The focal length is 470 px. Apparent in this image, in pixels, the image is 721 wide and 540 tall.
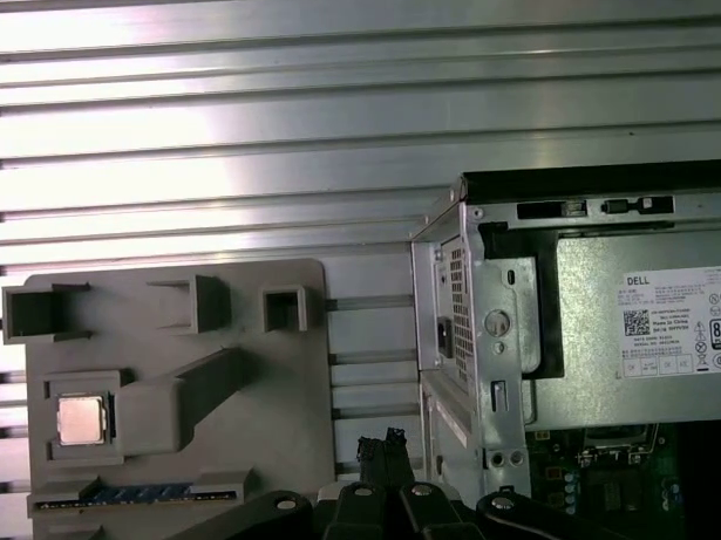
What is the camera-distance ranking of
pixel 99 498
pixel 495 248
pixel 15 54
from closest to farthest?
pixel 495 248
pixel 99 498
pixel 15 54

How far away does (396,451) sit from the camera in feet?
0.49

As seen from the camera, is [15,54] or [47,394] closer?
[47,394]

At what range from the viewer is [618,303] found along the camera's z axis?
18.5 centimetres

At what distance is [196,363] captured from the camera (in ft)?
0.86

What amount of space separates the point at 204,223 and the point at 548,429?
26.8cm

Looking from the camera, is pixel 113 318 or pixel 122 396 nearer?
pixel 122 396

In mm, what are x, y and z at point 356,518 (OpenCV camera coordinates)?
(-1, 53, 97)

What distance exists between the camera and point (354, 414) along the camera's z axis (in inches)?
13.32

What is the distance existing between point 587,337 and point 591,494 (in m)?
0.20

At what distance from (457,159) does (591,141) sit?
10.3cm

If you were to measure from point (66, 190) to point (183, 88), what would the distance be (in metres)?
0.12

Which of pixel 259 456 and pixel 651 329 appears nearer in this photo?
pixel 651 329

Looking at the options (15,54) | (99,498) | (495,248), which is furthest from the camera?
(15,54)

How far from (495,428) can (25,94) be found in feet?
1.31

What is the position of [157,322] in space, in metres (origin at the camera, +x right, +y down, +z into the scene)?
(-0.147, 0.038, 0.333)

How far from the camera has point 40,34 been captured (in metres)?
0.35

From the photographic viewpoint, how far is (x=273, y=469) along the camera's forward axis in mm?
330

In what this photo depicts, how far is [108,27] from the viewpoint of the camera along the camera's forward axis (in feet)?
1.15

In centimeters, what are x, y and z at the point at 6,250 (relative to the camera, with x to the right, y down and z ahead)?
(-26.6, -1.5, 34.2)

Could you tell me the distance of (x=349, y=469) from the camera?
337 mm

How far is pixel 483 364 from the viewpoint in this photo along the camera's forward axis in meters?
0.17

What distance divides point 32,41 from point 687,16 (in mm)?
500
